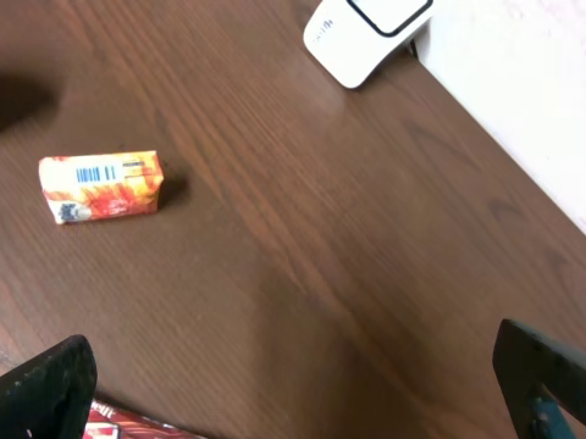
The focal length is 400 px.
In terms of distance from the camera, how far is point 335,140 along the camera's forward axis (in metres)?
0.41

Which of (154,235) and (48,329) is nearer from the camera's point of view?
(48,329)

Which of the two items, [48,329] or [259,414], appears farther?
[259,414]

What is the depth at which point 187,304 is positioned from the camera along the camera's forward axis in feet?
0.98

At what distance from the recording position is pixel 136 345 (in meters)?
0.28

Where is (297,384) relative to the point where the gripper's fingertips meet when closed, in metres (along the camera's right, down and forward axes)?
(0.005, 0.093, 0.211)

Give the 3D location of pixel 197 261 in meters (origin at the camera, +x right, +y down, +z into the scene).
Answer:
(-0.076, 0.033, 0.313)

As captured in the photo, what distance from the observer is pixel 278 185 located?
36.6 centimetres

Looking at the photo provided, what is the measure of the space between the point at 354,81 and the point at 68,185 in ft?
0.96

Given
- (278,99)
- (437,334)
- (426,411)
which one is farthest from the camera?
(278,99)

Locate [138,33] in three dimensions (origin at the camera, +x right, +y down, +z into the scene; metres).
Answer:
(-0.148, -0.178, 0.372)

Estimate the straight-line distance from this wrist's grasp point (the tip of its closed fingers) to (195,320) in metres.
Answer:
0.22

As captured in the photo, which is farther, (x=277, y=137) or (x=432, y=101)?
(x=432, y=101)

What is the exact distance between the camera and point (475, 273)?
41.6 cm

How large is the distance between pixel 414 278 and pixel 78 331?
28.9 cm

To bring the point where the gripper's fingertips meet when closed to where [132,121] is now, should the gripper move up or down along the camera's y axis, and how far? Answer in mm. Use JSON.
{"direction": "up", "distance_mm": 119}

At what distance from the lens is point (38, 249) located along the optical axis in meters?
0.27

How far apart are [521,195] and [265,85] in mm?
338

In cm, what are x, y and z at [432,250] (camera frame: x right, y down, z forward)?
(14.2, 3.2, 40.5)

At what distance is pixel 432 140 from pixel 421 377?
26.3 cm

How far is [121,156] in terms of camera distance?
0.27m

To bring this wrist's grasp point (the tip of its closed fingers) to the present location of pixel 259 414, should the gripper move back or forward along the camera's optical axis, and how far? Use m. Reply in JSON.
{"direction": "forward", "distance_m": 0.193}

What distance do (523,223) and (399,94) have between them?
212 mm

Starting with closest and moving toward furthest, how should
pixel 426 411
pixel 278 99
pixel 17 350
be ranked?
pixel 17 350
pixel 426 411
pixel 278 99

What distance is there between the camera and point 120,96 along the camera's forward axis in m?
0.34

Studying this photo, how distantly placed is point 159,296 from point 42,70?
216mm

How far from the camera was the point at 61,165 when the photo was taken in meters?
0.25
